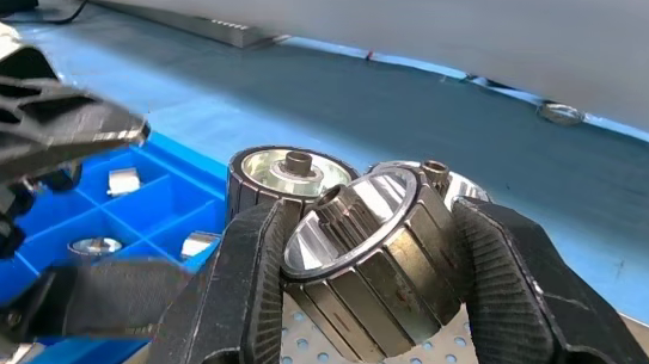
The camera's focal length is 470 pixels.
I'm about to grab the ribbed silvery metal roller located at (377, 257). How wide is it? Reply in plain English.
To grasp the ribbed silvery metal roller located at (377, 257), the gripper must open about 3.4 cm.

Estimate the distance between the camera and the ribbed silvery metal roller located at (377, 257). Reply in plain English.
The ribbed silvery metal roller located at (377, 257) lies at roughly 8.3 cm from the camera.

